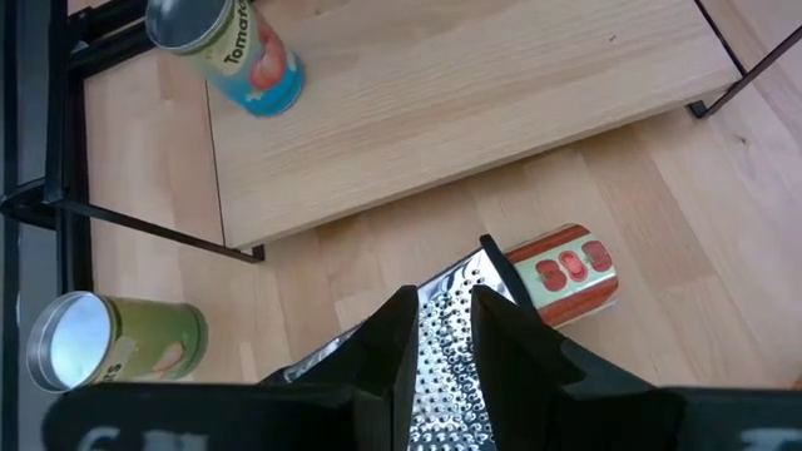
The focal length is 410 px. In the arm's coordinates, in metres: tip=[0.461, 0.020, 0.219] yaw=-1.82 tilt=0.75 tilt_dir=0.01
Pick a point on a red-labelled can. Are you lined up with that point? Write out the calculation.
Red-labelled can: pixel (564, 273)
Where the gripper would land if lowered straight down: (487, 355)
Gap right in the image: about 0.053 m
Gap up in the image: about 0.041 m
Image right, in the arm's axes = (cos(yaw), sin(yaw)) = (cos(-1.82), sin(-1.82)) = (-0.247, -0.969)
Image up, in the arm's axes = (-sin(yaw), cos(yaw)) = (0.969, -0.247)
Move = gap right * image right + gap up * image up = 0.053 * (-0.247, -0.969) + 0.041 * (0.969, -0.247) = (0.027, -0.061) m
Target = tip + move = (0.461, 0.020) + (0.027, -0.061) = (0.488, -0.041) m
Distance to move = sqrt(0.027^2 + (-0.061)^2) = 0.067 m
Lined up (within 0.02 m)? 0.067 >= 0.02, so no
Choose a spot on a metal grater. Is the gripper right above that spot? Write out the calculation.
Metal grater: pixel (445, 357)
Where the gripper would land if lowered straight down: (487, 355)
Gap right in the image: about -0.022 m
Gap up in the image: about -0.006 m
Image right, in the arm's axes = (cos(yaw), sin(yaw)) = (cos(-1.82), sin(-1.82)) = (-0.247, -0.969)
Image up, in the arm's axes = (-sin(yaw), cos(yaw)) = (0.969, -0.247)
Move = gap right * image right + gap up * image up = -0.022 * (-0.247, -0.969) + (-0.006) * (0.969, -0.247) = (0.000, 0.023) m
Target = tip + move = (0.461, 0.020) + (0.000, 0.023) = (0.461, 0.043) m
Distance to move = sqrt(0.000^2 + 0.023^2) = 0.023 m
Lined up (within 0.02 m)? 0.023 >= 0.02, so no
